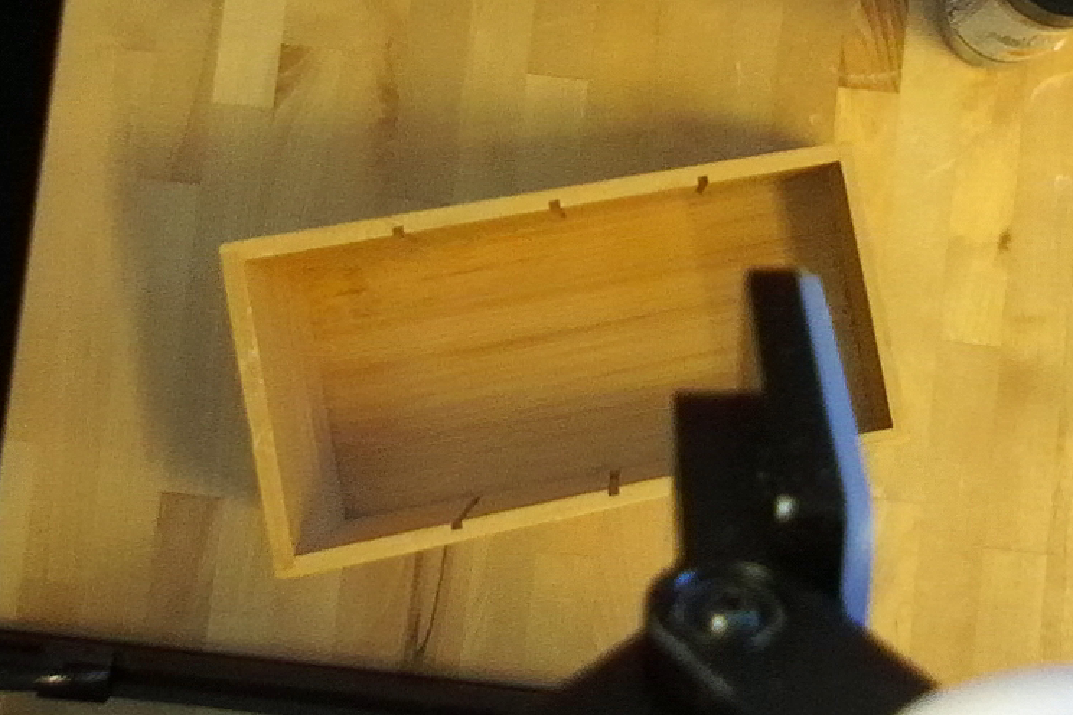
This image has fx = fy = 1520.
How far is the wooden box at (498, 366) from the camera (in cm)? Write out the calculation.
Physical size: about 26.1 cm
Opposite edges: (247, 412), (867, 299)
Size in pixels = sqrt((867 - 247)^2 + (412 - 299)^2) = 630 px
Distance from the camera = focal length * physical size / size in pixels = 1520 * 26.1 / 630 = 63.0 cm
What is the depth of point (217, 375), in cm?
67.9
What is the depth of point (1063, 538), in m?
0.671
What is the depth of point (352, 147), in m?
0.686
